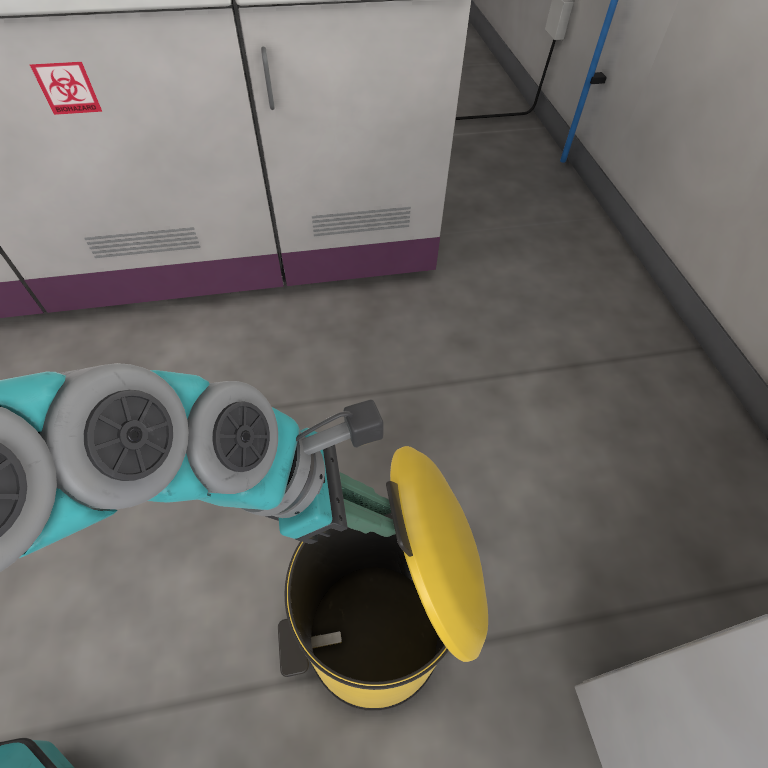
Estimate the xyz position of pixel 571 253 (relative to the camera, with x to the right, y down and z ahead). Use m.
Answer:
(0.602, -0.419, 1.652)

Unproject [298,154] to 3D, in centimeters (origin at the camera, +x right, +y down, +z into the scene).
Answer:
(-19.7, -52.8, 118.5)

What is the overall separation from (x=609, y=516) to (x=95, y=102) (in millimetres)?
1370

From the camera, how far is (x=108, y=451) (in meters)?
0.244

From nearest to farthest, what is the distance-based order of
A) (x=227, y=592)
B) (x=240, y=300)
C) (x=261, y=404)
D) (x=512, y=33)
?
(x=261, y=404), (x=227, y=592), (x=240, y=300), (x=512, y=33)

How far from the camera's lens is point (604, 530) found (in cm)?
111.3

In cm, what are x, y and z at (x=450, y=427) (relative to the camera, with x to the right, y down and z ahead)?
(16.3, 10.6, 125.8)

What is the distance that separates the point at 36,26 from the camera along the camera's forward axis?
0.909 metres

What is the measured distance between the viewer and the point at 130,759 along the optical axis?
0.862 meters

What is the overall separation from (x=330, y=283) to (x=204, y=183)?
0.463 metres

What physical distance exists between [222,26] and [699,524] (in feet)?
4.591

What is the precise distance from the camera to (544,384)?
134.1cm

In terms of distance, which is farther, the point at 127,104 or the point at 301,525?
the point at 127,104

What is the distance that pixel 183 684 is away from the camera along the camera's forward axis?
36.52 inches

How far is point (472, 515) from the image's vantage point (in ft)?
3.696

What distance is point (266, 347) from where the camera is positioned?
1.395m

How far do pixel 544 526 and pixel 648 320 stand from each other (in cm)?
74.2

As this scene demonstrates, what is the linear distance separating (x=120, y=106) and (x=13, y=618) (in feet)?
3.363

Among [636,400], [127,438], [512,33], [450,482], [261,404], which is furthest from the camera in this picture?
[512,33]

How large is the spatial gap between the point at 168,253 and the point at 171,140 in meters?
0.309

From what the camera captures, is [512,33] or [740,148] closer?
[740,148]

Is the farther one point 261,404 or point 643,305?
point 643,305

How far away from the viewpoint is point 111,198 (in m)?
1.187
